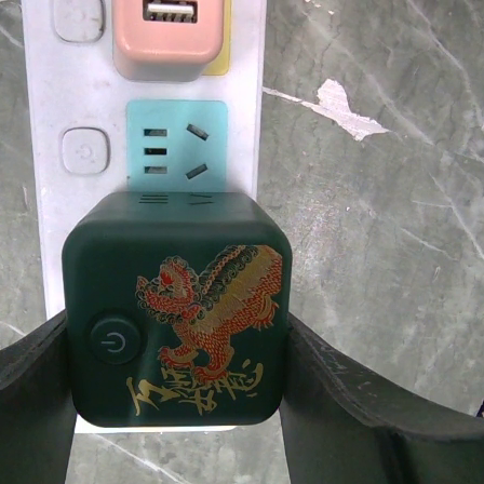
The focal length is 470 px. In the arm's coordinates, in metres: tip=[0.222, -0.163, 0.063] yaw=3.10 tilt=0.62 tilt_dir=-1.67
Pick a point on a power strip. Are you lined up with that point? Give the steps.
Power strip: at (80, 92)
Where the gripper would land if it went straight down: (182, 316)
Offset right in the image ≈ -0.034 m
Offset up in the image ≈ 0.070 m
Image right, in the arm's axes = (cos(yaw), sin(yaw)) = (cos(3.10), sin(3.10)) = (-0.999, 0.042)
Image up, in the arm's axes = (-sin(yaw), cos(yaw)) = (-0.042, -0.999)
Move = offset right × image right + offset up × image up = -0.034 × (-0.999, 0.042) + 0.070 × (-0.042, -0.999) = (0.031, -0.071) m
Goal = tip + move = (0.222, -0.163) + (0.031, -0.071) = (0.253, -0.234) m
Distance to move = √(0.031² + (-0.071)²) = 0.077 m
Lined up (within 0.02 m)? 0.077 ≥ 0.02, so no
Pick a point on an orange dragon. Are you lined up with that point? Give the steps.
Orange dragon: at (217, 303)
Where the gripper would land if it went straight down: (182, 316)
Offset right in the image ≈ 0.008 m
Offset up in the image ≈ 0.017 m
Image right, in the arm's axes = (cos(yaw), sin(yaw)) = (cos(3.10), sin(3.10)) = (-0.999, 0.042)
Image up, in the arm's axes = (-sin(yaw), cos(yaw)) = (-0.042, -0.999)
Move = offset right × image right + offset up × image up = 0.008 × (-0.999, 0.042) + 0.017 × (-0.042, -0.999) = (-0.009, -0.017) m
Goal = tip + move = (0.222, -0.163) + (-0.009, -0.017) = (0.213, -0.180) m
Distance to move = √((-0.009)² + (-0.017)²) = 0.019 m
Lined up (within 0.02 m)? 0.019 < 0.02, so yes
